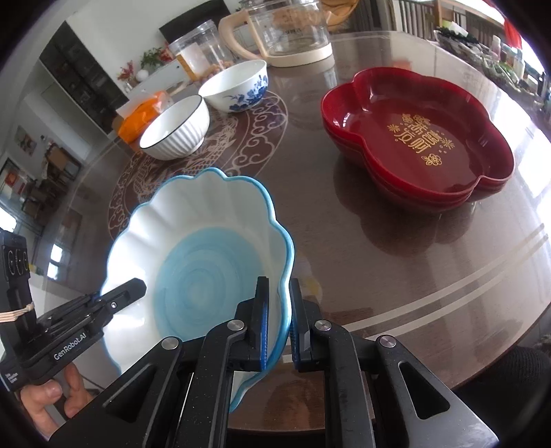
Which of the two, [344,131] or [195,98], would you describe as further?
[195,98]

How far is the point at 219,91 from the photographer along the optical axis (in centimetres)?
29.4

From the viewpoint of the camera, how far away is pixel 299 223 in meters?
0.18

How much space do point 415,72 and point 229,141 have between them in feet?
0.82

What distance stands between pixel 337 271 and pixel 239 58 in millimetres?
497

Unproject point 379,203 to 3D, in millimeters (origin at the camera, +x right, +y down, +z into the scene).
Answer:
(89, -21, 162)

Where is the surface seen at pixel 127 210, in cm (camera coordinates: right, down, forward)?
(-23.7, -2.9, 28.8)

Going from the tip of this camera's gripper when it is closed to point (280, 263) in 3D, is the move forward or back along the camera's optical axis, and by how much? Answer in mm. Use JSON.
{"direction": "back", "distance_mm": 21}

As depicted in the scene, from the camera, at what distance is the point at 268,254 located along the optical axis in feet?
0.46

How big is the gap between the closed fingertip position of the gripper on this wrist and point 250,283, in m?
0.02

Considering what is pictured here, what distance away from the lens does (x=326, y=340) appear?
71mm

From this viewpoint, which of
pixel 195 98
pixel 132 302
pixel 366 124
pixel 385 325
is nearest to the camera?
pixel 385 325

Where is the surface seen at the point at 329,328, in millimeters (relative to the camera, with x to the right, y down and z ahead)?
(23, 40, 77)

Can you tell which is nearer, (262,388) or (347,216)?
(262,388)

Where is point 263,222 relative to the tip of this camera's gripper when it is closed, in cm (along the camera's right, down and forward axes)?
(-0.7, -4.0, 0.3)

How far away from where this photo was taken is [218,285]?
15.5cm

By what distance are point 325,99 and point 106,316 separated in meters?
0.25

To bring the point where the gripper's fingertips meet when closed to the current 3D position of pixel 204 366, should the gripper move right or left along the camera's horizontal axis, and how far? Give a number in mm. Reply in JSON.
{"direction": "left", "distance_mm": 24}

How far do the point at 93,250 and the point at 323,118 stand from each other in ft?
1.36

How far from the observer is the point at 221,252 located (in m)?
0.17

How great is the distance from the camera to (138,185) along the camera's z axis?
1.012ft

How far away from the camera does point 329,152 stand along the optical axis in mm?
203

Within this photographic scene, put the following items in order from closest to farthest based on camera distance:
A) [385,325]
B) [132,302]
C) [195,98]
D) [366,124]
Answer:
[385,325]
[132,302]
[366,124]
[195,98]

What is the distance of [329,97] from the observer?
0.531 ft

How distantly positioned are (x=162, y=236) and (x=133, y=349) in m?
0.11

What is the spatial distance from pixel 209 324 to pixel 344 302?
0.334 ft

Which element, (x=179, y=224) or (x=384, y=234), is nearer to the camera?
(x=384, y=234)
